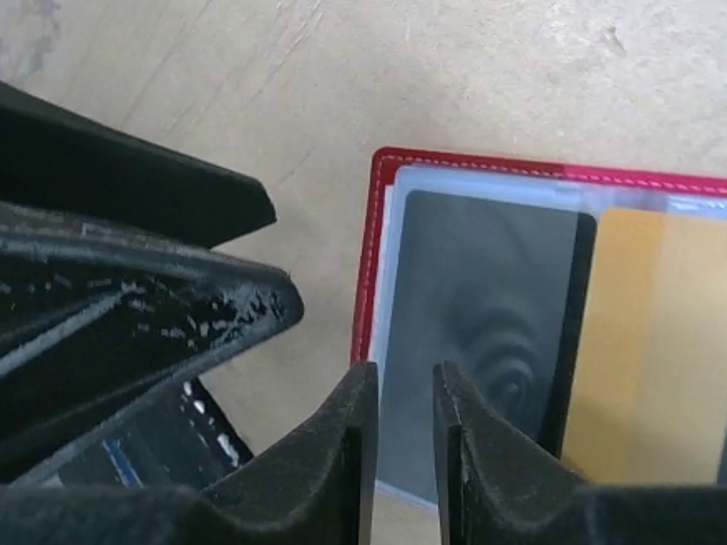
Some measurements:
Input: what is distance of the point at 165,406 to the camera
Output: 10.8 in
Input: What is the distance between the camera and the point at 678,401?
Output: 5.4 in
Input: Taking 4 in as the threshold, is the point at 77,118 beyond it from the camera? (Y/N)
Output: Y
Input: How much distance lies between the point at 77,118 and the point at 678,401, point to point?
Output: 6.1 in
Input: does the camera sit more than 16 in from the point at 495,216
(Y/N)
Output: N
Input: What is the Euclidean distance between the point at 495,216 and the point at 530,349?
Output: 1.4 in
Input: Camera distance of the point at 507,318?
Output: 6.4 in
